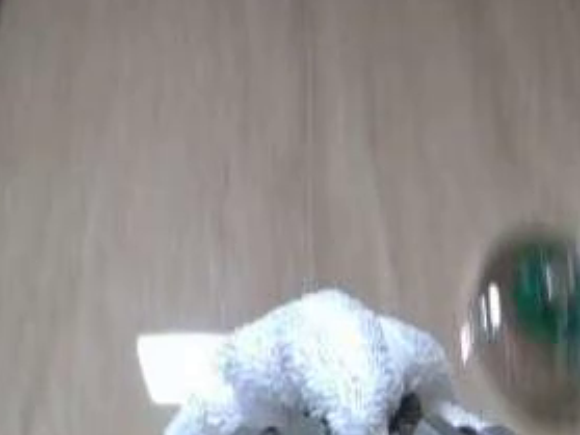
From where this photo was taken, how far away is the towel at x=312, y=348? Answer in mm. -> 187 millimetres
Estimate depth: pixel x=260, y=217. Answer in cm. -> 39.5 centimetres
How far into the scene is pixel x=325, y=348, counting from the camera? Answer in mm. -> 186 millimetres
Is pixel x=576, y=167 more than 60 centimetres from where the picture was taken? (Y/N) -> N
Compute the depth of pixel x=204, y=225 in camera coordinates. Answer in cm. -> 39.2 centimetres
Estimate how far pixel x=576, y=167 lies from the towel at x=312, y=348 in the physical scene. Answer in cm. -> 29.6 centimetres
